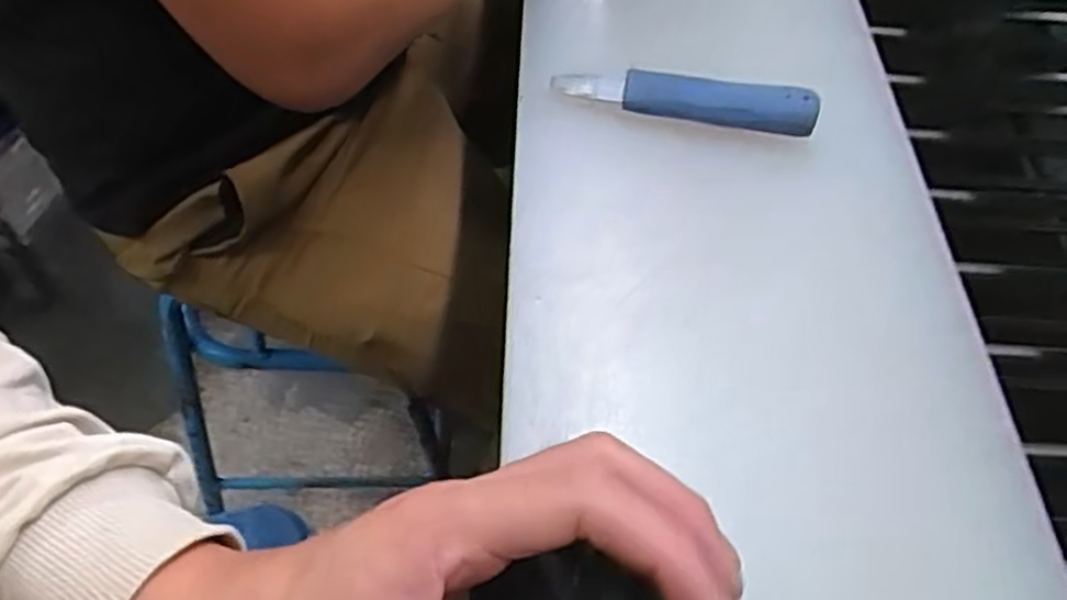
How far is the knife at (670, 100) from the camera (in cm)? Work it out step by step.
Edge pixels: (551, 78), (819, 115)
True size parallel to the image plane ≈ 16.4 cm
Apparent size = √((819 - 551)² + (115 - 78)²) = 271 px
Focal length ≈ 810 px
Distance = focal length × true size / apparent size = 810 × 16.4 / 271 = 49.0 cm
